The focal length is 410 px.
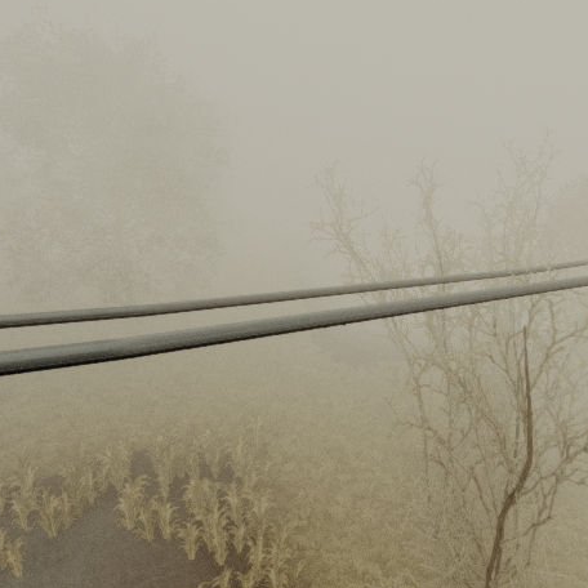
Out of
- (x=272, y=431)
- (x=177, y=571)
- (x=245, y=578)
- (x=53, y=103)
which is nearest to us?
(x=245, y=578)

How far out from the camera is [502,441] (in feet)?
16.5

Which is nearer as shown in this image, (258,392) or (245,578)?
(245,578)

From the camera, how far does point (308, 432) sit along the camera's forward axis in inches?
734

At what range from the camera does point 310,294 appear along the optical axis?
10.5 feet

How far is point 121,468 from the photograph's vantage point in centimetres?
1566

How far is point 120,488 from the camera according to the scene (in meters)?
16.0

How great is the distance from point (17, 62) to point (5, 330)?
16456 millimetres

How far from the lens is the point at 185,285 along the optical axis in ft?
104

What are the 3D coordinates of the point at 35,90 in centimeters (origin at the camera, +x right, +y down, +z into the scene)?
(-1353, -1076, 2316)

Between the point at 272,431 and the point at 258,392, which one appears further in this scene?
the point at 258,392

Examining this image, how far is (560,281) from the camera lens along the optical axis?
2515mm

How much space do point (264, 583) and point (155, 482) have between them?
603 centimetres

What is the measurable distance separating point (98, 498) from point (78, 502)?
107 cm

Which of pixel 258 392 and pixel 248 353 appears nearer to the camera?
pixel 258 392

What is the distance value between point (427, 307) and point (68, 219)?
3070 cm

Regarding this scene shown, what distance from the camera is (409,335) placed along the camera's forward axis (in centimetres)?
2923

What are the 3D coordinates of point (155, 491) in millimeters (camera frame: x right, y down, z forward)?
(-5011, 7312, 15799)

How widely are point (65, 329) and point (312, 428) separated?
19216mm

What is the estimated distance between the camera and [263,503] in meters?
13.4

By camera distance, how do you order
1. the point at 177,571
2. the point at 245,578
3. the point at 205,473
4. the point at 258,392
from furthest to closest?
the point at 258,392 > the point at 205,473 > the point at 177,571 > the point at 245,578

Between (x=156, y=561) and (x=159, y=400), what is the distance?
8095mm
